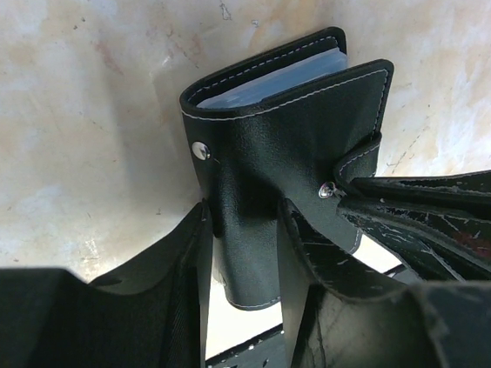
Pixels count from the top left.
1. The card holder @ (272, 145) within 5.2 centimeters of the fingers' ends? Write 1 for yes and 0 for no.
1
